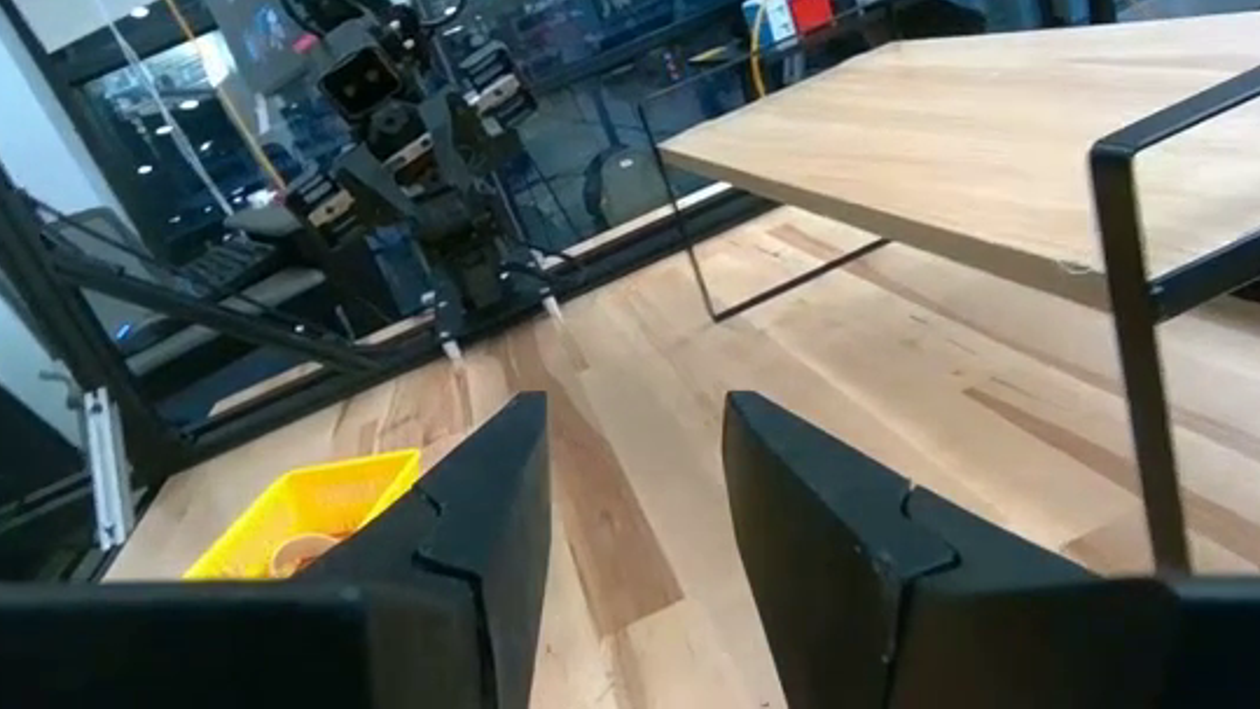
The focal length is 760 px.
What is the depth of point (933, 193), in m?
0.271
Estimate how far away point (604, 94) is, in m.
3.499
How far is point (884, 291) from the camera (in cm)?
53.3
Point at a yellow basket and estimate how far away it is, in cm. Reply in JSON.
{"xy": [333, 497], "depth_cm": 47.8}
